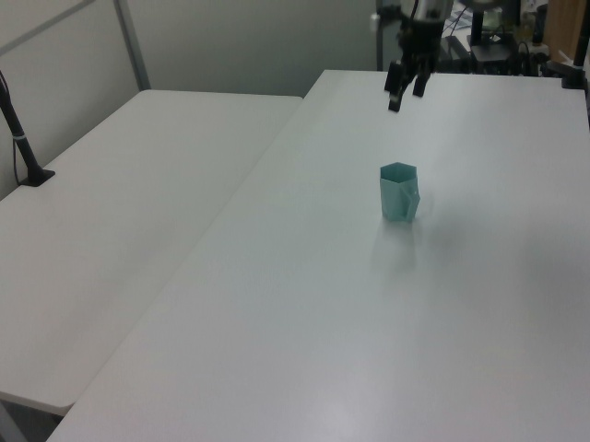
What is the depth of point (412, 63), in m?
1.02
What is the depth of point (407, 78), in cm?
103.3
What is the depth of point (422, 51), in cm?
100.2
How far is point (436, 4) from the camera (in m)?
0.94
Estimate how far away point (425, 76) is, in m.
1.10
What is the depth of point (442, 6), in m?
0.95
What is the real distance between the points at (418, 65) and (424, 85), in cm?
9.0
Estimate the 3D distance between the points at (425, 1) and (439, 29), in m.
0.06
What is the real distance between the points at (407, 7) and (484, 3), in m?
0.16
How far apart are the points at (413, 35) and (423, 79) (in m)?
0.13
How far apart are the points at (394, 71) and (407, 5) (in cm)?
11.2
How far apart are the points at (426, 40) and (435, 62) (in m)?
0.12
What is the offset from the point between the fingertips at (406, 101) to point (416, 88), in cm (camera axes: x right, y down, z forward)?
2.5, -3.1, 2.3
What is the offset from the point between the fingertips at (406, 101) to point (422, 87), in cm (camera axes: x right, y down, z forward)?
3.5, -3.2, 1.2
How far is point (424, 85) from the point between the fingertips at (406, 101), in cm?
5.2
